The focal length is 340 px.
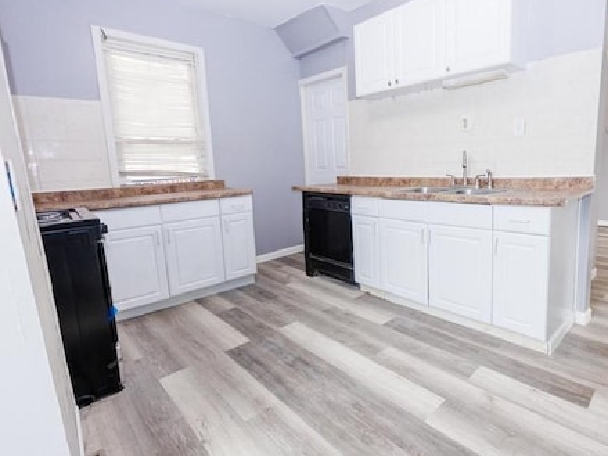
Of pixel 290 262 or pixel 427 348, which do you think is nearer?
pixel 427 348

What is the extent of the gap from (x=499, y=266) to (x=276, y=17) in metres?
3.22

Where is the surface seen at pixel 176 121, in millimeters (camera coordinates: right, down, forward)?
(-1171, -1032, 3427)

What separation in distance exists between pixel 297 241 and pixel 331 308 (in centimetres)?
177

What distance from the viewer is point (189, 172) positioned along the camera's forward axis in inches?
140

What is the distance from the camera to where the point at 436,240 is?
2210 millimetres

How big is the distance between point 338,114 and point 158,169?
6.33 ft

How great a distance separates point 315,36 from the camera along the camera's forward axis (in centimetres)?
352

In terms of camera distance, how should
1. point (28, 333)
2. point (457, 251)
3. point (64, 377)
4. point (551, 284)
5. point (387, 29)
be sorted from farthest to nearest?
point (387, 29) > point (457, 251) > point (551, 284) > point (64, 377) > point (28, 333)

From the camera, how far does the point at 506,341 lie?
1.99 meters

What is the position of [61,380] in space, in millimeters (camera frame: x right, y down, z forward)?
(-705, 450, 1178)

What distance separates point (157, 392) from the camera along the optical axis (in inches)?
76.4

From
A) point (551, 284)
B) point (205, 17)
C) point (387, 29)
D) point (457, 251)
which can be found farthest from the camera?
point (205, 17)

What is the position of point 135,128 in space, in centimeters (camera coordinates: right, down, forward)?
(-145, -90, 324)

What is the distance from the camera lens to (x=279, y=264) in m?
3.96

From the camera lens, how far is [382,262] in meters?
2.66

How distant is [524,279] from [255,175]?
9.48 feet

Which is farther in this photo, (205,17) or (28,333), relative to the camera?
(205,17)

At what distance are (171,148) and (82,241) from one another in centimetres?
180

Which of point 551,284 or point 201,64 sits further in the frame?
point 201,64

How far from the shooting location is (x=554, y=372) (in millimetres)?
1662

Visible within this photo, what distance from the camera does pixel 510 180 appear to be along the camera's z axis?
2255mm

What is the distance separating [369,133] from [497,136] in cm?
134
